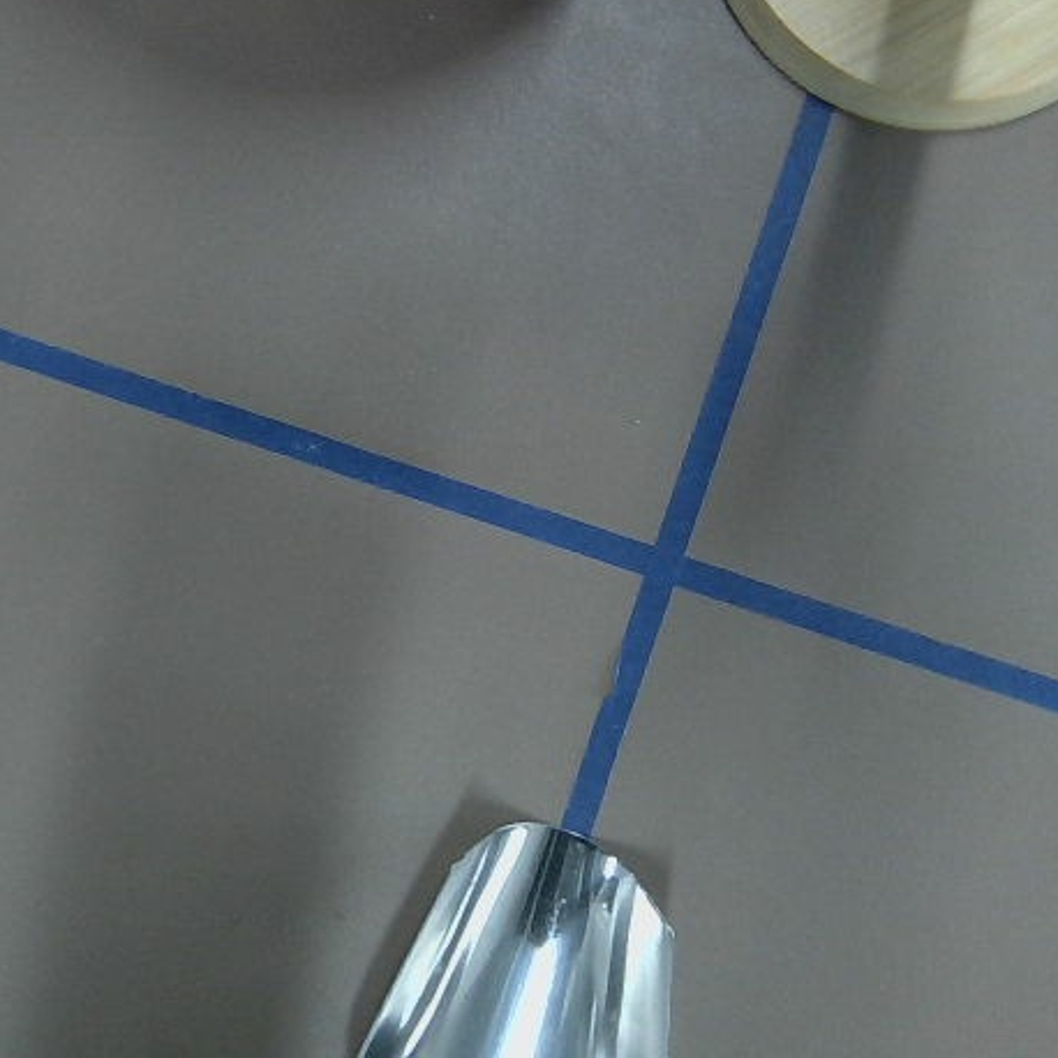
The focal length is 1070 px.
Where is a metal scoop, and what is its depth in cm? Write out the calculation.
Pixel: (541, 955)
Edge pixels: (416, 940), (671, 940)
Size in pixels = 671 - 416 = 255 px
Physical size ≈ 7.7 cm
Depth = focal length × physical size / size in pixels = 1070 × 7.7 / 255 = 32.3 cm
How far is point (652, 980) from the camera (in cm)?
32.0
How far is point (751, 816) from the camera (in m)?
0.337
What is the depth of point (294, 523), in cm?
34.0
